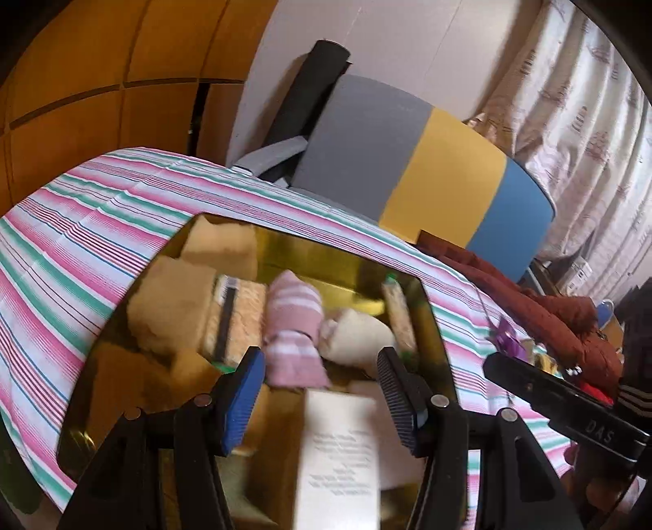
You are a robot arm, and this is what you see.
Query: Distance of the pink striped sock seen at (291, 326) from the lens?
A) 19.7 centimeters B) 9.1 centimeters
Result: A) 19.7 centimeters
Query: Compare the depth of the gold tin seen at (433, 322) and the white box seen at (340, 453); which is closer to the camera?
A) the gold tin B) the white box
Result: B) the white box
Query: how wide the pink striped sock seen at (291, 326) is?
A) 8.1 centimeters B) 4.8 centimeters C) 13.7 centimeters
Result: B) 4.8 centimeters
